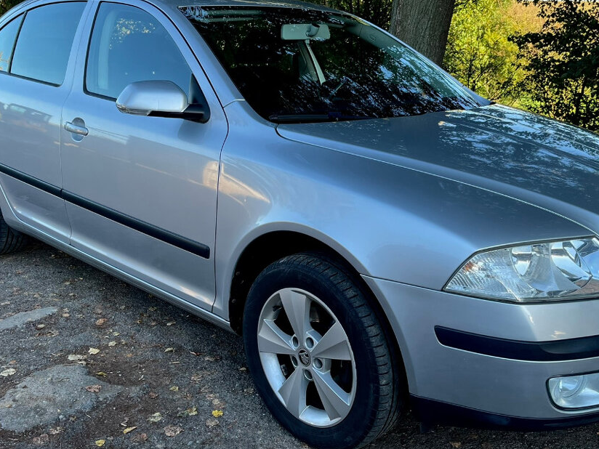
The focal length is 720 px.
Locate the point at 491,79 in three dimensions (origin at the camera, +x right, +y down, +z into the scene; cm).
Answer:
(431, -325, 1576)

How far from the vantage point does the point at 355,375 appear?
249cm

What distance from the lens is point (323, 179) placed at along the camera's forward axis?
100 inches

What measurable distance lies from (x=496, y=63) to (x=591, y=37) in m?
6.35

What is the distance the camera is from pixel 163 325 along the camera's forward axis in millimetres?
3862

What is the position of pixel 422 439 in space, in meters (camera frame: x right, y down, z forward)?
(0.49, 0.86, 2.85)

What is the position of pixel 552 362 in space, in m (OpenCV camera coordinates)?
(0.77, 0.42, 2.15)

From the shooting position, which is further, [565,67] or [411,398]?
[565,67]

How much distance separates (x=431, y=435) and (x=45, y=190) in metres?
2.40

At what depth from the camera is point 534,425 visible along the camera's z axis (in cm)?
224

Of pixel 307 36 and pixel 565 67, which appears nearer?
pixel 307 36

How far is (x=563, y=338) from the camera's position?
2139 millimetres

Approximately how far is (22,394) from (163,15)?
5.82 feet

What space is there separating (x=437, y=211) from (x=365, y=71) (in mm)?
1417

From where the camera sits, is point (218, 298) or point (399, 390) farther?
point (218, 298)

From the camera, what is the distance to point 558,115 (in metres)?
9.85

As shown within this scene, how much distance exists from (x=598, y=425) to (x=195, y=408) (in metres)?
1.68

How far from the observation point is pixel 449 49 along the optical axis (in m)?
15.4

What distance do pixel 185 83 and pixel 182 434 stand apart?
4.78 ft

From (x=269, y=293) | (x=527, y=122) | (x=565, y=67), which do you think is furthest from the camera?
(x=565, y=67)

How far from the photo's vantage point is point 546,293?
215cm

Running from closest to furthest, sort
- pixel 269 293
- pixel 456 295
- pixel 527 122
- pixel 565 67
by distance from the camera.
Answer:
pixel 456 295 → pixel 269 293 → pixel 527 122 → pixel 565 67

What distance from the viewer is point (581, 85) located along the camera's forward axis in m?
9.28
